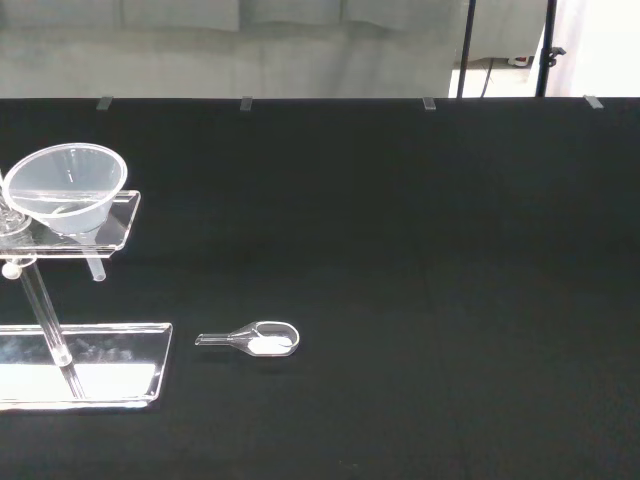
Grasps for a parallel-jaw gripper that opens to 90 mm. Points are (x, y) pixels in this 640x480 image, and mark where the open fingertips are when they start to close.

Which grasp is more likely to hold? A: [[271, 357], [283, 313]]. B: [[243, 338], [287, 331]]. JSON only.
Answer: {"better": "A", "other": "too_narrow"}

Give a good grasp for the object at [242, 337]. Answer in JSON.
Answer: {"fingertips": [[261, 352], [269, 318]]}

